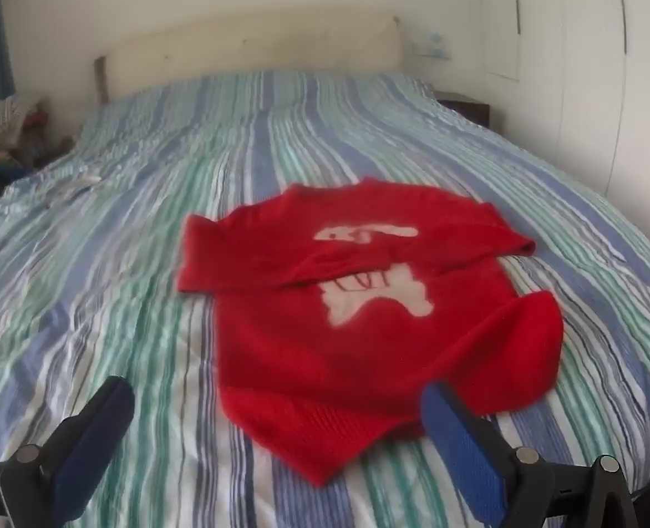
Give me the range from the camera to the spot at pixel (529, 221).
0.50 meters

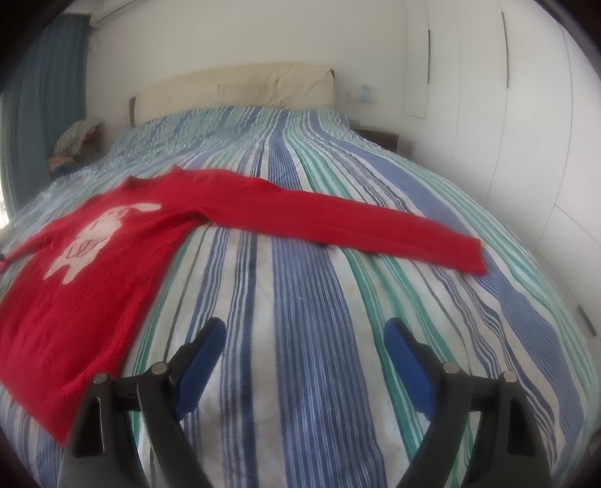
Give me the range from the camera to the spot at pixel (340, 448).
0.09 meters

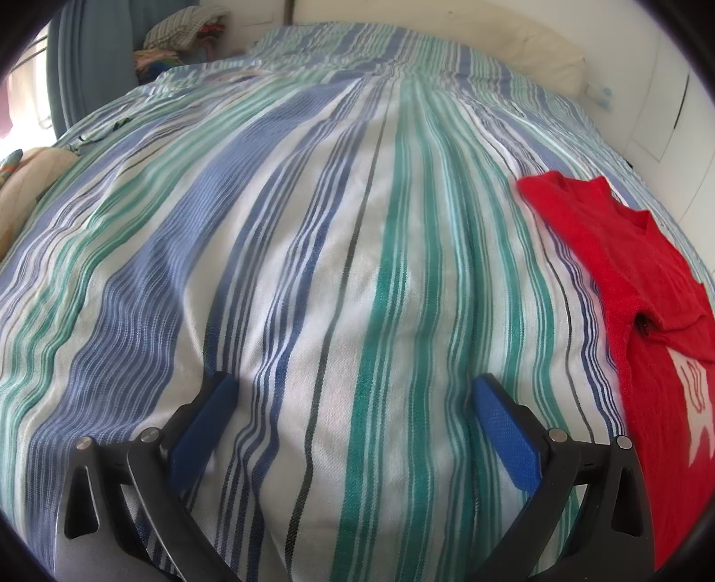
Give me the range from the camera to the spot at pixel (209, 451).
0.06 meters

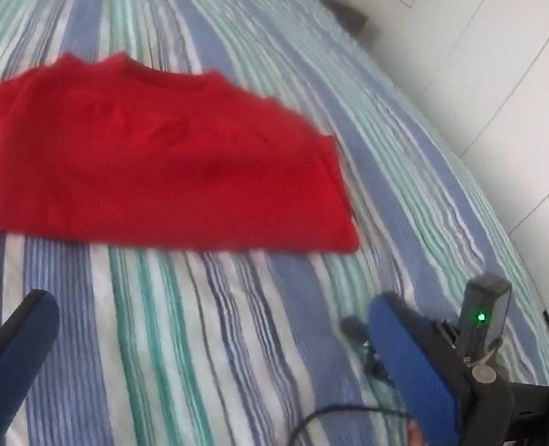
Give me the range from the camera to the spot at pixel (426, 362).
0.08 meters

